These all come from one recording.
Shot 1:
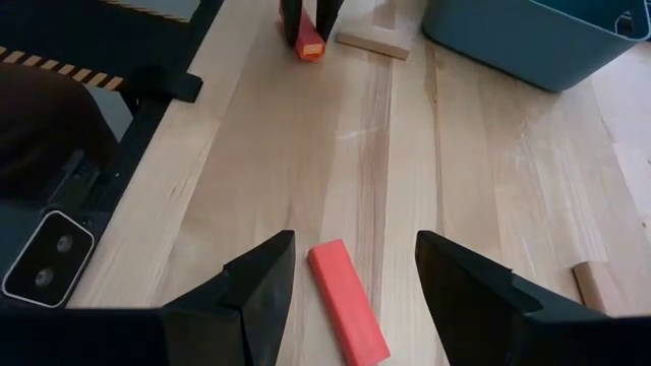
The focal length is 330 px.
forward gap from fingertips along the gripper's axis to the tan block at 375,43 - 26.5 centimeters.
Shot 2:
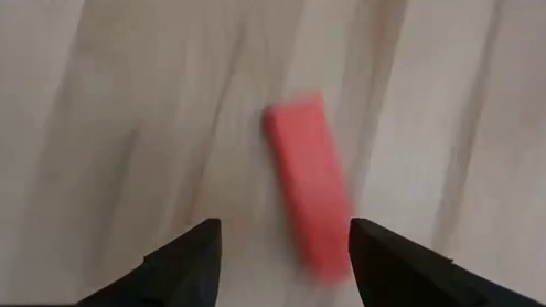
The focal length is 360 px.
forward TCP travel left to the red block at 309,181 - 4.1 centimeters.
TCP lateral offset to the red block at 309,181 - Right 1.2 centimeters.
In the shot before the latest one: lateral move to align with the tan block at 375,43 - Right 3.9 centimeters.
